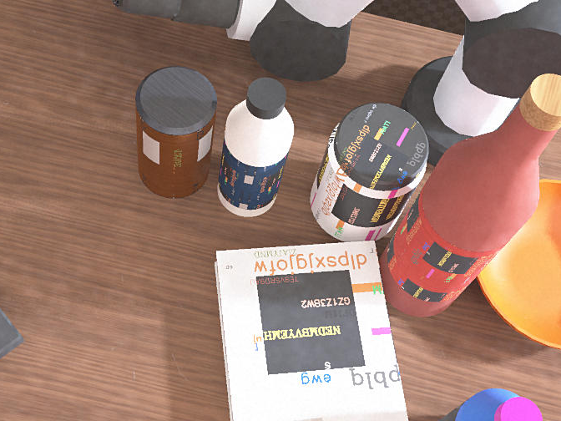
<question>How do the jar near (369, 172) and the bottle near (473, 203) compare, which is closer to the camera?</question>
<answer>the bottle</answer>
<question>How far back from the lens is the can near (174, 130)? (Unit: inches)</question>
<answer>26.7 inches</answer>
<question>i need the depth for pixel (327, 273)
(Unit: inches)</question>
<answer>29.3 inches</answer>
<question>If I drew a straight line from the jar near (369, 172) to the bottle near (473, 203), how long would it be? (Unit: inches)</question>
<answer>4.6 inches</answer>
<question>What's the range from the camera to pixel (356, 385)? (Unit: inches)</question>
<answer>27.8 inches</answer>
